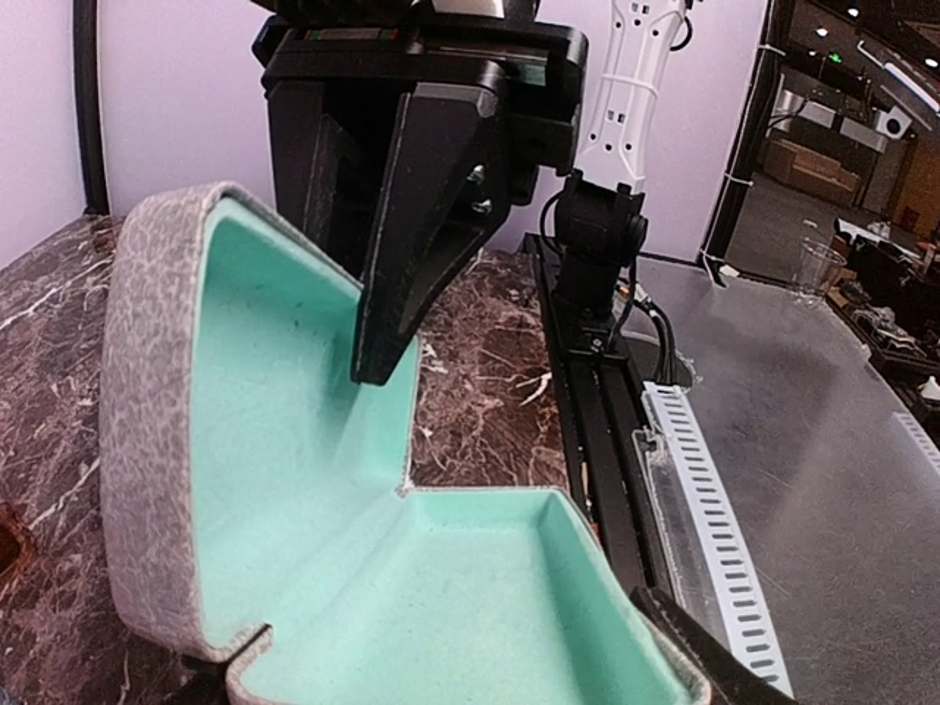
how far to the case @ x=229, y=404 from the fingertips 63 millimeters
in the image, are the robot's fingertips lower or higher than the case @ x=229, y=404 lower
